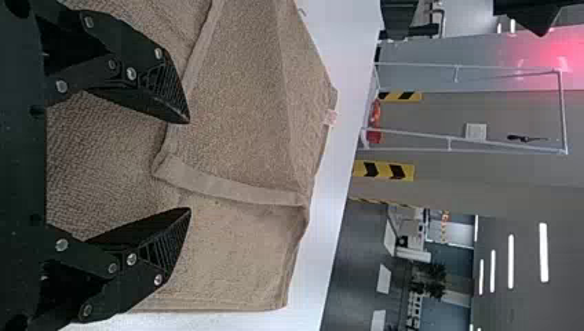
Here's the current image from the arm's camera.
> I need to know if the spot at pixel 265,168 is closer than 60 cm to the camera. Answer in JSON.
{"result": true}
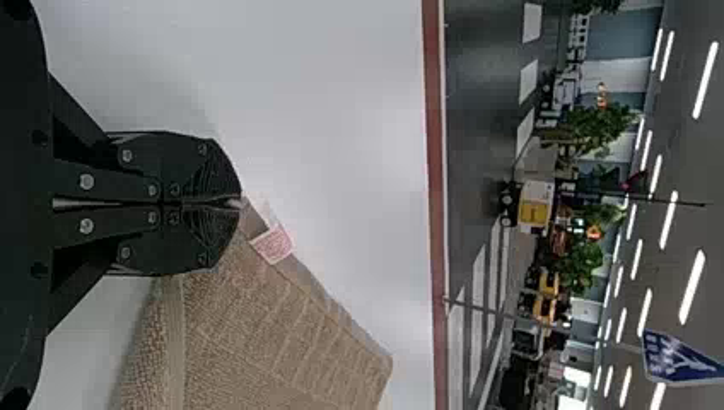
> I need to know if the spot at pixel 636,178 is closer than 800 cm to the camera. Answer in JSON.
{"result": true}
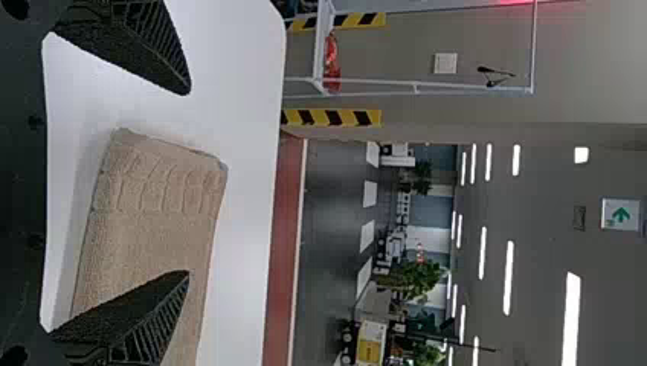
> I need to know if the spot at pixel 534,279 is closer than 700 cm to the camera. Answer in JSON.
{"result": true}
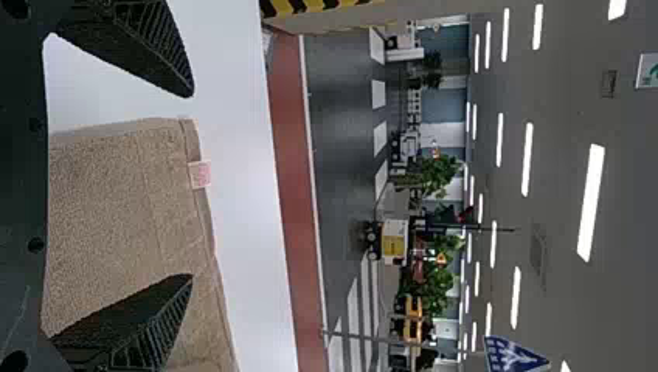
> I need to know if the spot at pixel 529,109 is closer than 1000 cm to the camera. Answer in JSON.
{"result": true}
